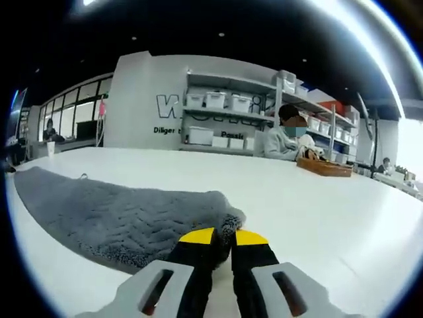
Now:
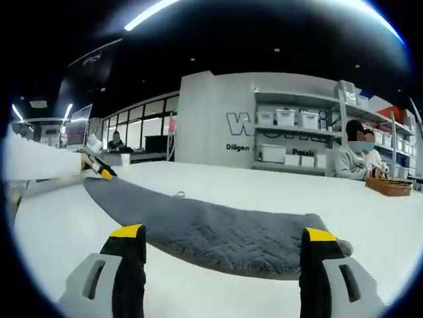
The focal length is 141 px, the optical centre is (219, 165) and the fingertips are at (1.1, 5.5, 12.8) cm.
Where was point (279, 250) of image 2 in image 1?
[148, 236]
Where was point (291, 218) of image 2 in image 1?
[183, 197]
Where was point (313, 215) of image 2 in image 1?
[215, 193]
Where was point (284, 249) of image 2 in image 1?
[157, 235]
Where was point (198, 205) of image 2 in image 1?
[89, 184]
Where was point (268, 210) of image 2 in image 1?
[162, 188]
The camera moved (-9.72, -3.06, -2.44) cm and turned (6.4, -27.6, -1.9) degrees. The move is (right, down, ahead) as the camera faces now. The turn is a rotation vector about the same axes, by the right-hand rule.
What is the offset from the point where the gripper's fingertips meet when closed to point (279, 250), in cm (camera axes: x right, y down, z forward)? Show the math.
In image 1: (148, 236)
Lens distortion: too large to triangulate
Depth ~ 15.5 cm
Right of the camera ~ 8.3 cm
Down from the camera ~ 11.7 cm
Offset = (right, down, depth) - fingertips = (8.3, 11.7, 15.5) - (1.1, 5.5, 12.8) = (7.2, 6.2, 2.7) cm
Would closing now pinch that exact spot? no
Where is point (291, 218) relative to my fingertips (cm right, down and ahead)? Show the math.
In image 1: (183, 197)
Lens distortion: too large to triangulate
Depth ~ 24.2 cm
Right of the camera ~ 14.7 cm
Down from the camera ~ 10.8 cm
Offset = (right, down, depth) - fingertips = (14.7, 10.8, 24.2) - (1.1, 5.5, 12.8) = (13.6, 5.3, 11.4) cm
Would closing now pinch that exact spot? no
